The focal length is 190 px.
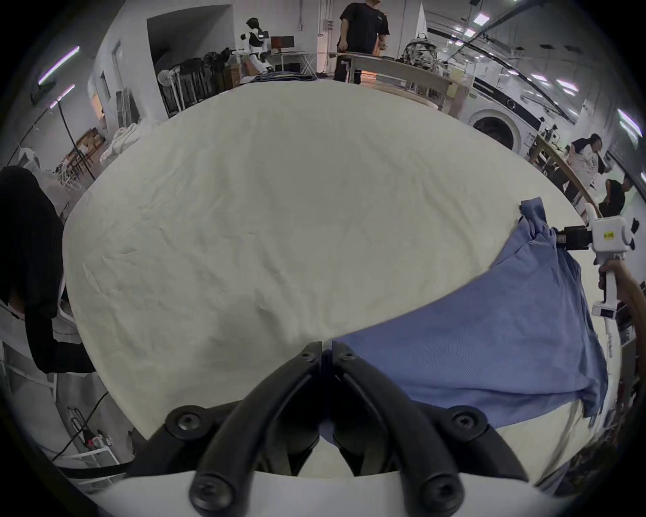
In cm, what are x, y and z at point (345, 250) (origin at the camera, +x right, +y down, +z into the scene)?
(2.0, -0.8, 17.6)

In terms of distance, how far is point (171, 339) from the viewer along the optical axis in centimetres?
12.6

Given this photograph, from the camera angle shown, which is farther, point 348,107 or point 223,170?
point 348,107

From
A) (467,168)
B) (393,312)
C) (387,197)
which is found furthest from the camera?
(467,168)

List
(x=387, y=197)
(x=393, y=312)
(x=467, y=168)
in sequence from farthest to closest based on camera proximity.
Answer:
(x=467, y=168) → (x=387, y=197) → (x=393, y=312)

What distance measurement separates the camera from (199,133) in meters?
0.288

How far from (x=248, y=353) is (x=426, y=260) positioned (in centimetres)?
18.5

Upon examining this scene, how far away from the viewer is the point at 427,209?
212 mm

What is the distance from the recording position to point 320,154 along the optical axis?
24.8 cm

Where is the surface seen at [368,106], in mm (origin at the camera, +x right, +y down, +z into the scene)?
(123, -419, 407)

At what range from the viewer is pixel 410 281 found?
166 millimetres

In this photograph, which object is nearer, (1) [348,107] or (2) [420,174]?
(2) [420,174]

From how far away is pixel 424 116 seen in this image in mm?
444

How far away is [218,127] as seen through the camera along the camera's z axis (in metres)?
0.298

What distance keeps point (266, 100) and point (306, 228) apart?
0.476m

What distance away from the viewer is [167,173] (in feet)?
0.728

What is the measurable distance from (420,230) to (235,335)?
21.0 centimetres

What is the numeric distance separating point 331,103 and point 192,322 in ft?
1.782

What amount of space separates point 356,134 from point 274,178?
189mm

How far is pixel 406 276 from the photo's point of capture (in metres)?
0.168

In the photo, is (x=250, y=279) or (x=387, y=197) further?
(x=387, y=197)

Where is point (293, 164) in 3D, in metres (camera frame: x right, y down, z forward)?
(-0.040, -0.126, 0.233)

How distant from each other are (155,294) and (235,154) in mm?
220
